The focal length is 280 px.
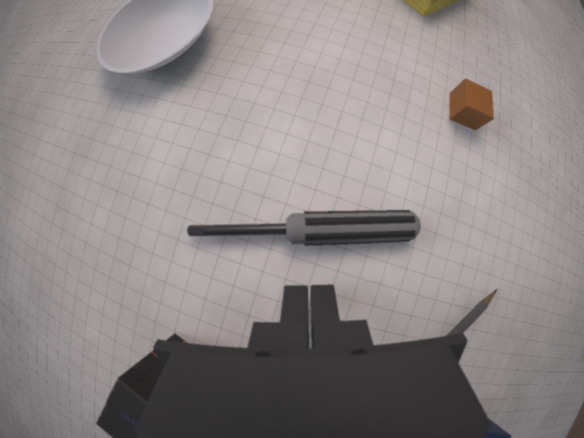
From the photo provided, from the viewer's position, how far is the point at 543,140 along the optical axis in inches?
6.98

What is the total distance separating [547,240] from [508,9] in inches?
10.91

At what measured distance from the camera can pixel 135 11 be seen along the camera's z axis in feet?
0.53

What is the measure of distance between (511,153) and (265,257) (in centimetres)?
20.9

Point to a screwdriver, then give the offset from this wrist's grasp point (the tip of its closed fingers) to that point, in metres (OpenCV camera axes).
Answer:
(328, 227), offset (0.010, -0.035, -0.003)

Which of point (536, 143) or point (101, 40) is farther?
point (536, 143)

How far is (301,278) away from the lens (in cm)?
16.3

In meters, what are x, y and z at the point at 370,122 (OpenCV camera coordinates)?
(0.051, -0.064, 0.173)

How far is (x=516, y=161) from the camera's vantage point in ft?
0.57

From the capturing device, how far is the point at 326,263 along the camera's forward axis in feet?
0.54

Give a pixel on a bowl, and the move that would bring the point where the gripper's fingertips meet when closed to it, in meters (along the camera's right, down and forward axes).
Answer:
[151, 33], offset (-0.127, -0.189, 0.023)

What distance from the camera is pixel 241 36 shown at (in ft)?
0.58

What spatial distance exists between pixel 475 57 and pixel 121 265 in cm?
32.7

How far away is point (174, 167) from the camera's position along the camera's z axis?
16.8 cm

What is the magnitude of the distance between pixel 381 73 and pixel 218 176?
136 mm

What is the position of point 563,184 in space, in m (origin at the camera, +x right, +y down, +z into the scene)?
(0.255, -0.033, 0.174)

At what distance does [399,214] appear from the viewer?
5.98 inches

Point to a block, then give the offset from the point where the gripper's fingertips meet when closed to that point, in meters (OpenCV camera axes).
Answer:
[471, 105], offset (0.110, -0.117, -0.001)
